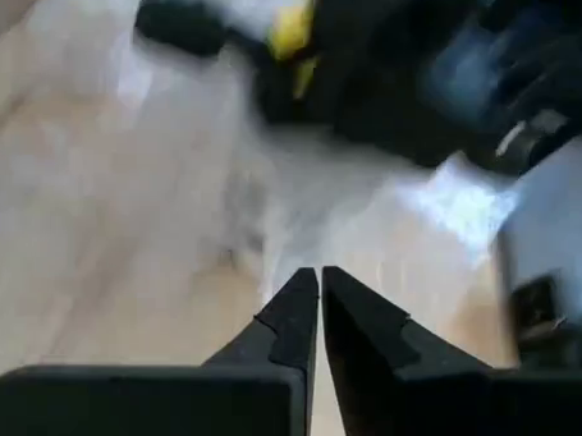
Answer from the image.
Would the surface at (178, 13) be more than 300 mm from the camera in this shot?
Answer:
no
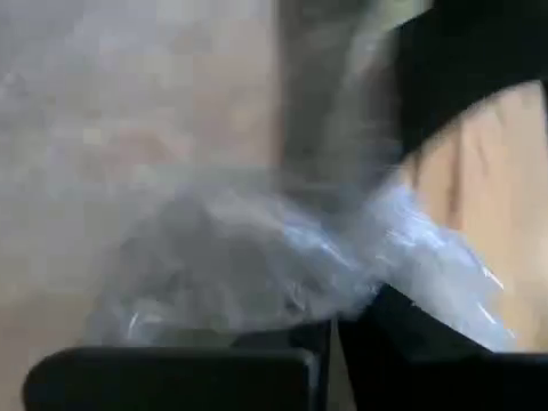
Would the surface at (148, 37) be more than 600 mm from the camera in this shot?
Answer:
no
